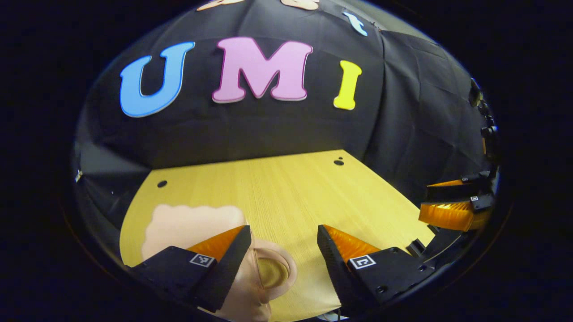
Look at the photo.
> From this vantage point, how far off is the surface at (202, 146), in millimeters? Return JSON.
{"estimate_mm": 552}
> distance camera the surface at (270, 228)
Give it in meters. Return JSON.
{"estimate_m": 0.41}
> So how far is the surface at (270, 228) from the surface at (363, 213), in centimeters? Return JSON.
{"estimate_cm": 36}
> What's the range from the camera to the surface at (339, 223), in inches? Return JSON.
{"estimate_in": 17}
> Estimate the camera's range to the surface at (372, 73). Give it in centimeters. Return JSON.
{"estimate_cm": 60}
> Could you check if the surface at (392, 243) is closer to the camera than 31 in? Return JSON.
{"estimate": true}
